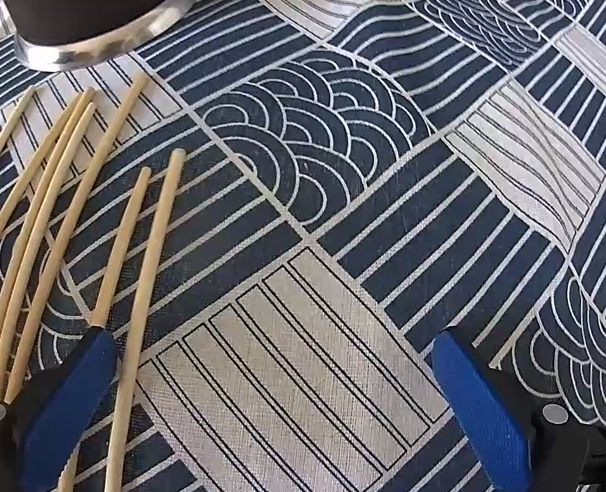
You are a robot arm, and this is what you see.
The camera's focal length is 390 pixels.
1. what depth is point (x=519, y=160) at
15.2 cm.
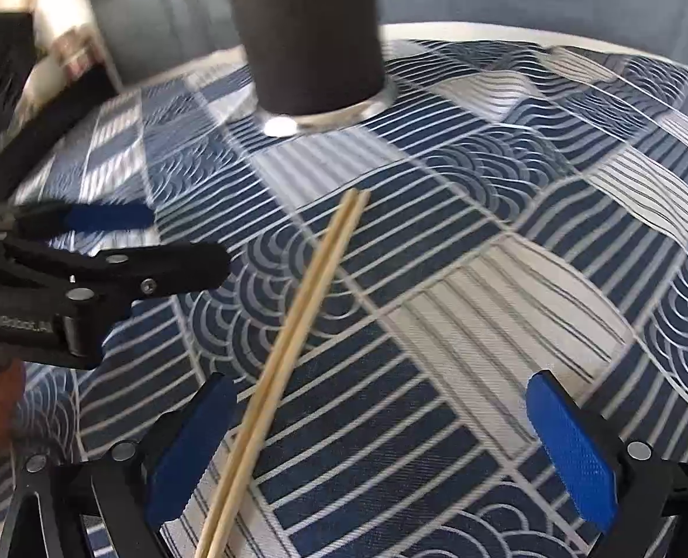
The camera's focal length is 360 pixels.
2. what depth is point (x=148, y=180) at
24.1 cm.
